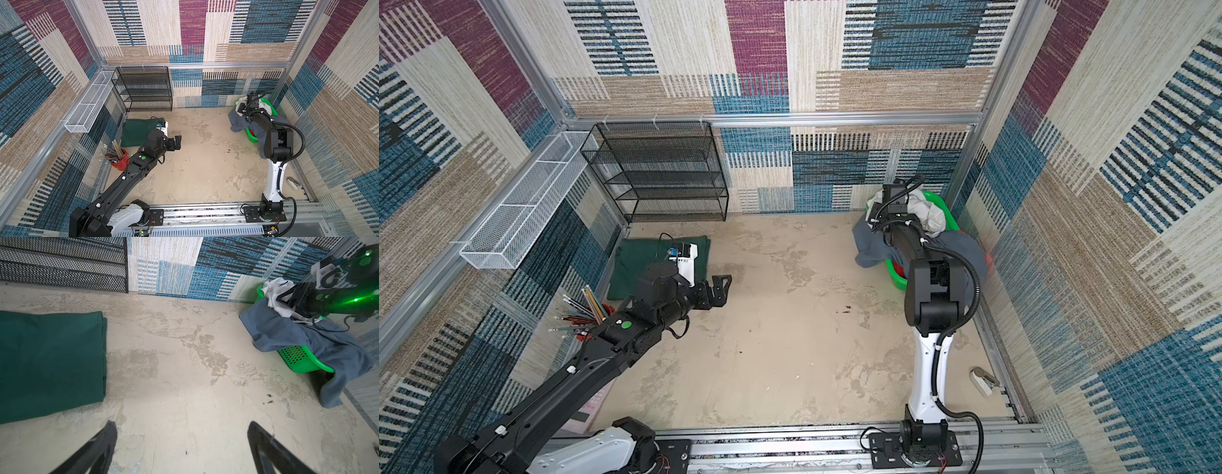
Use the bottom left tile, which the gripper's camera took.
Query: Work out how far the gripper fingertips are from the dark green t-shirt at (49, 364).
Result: 325 millimetres
